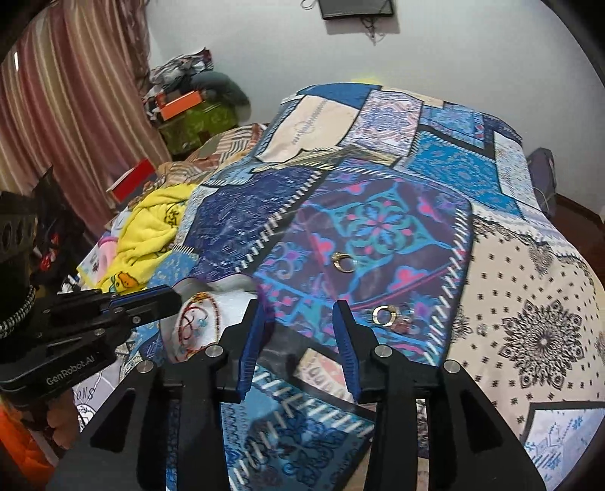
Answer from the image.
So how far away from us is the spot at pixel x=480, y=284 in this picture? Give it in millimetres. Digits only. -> 175
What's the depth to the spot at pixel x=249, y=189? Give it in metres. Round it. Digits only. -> 0.34
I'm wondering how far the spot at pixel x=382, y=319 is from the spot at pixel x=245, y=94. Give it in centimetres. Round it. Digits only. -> 177
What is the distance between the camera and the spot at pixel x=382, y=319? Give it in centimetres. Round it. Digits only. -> 19
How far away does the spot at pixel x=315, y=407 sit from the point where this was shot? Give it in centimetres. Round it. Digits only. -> 14
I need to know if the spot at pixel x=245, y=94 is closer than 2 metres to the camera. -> Yes
